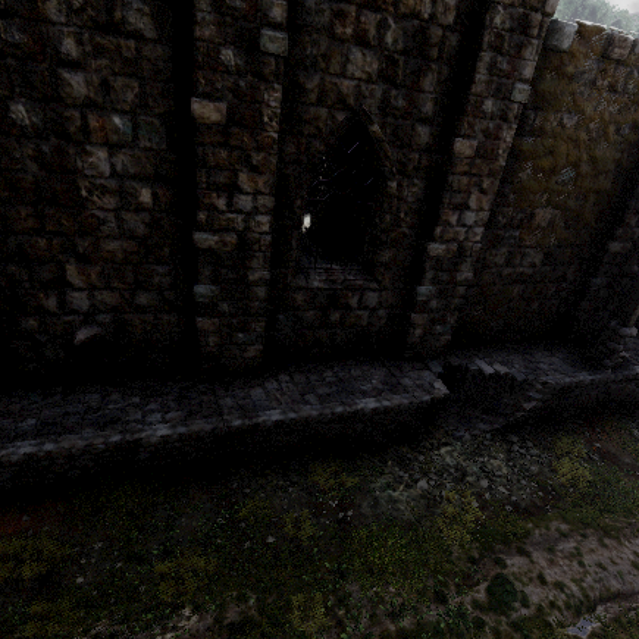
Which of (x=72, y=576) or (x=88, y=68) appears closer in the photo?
(x=72, y=576)

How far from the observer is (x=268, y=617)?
20.6 feet

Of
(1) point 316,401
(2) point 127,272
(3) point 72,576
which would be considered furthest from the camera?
(1) point 316,401

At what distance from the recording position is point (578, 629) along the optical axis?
6849mm

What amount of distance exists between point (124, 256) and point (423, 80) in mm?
5995

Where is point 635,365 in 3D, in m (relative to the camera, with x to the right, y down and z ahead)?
(8.58, 1.28, 12.54)

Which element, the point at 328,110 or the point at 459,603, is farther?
the point at 328,110

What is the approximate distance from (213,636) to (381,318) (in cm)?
697

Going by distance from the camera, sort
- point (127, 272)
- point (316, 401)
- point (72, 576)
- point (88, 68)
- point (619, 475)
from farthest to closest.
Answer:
point (619, 475) → point (316, 401) → point (127, 272) → point (88, 68) → point (72, 576)

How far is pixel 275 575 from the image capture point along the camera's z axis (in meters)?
6.72

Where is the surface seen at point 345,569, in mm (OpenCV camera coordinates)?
(424, 4002, 7179)

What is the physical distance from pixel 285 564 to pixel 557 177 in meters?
9.69

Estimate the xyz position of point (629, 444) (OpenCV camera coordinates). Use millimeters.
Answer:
(7712, 3141, 11328)

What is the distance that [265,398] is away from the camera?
9.26 meters

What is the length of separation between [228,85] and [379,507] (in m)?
7.42

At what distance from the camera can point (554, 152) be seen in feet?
33.4

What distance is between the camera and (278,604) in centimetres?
643

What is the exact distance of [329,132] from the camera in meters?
8.31

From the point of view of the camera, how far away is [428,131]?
8.96m

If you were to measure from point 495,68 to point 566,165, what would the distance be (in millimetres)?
3185

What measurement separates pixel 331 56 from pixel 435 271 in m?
4.56

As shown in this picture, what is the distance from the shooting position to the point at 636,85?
10.1 m

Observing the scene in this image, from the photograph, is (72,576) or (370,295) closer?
(72,576)
